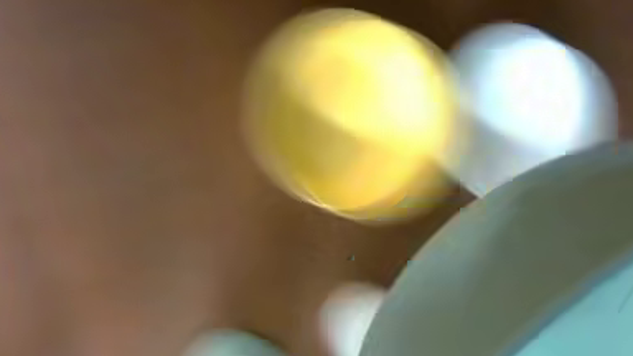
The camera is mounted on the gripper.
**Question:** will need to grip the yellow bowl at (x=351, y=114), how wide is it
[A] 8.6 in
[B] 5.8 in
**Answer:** [B]

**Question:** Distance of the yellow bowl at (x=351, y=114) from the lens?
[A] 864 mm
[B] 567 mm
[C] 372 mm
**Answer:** [C]

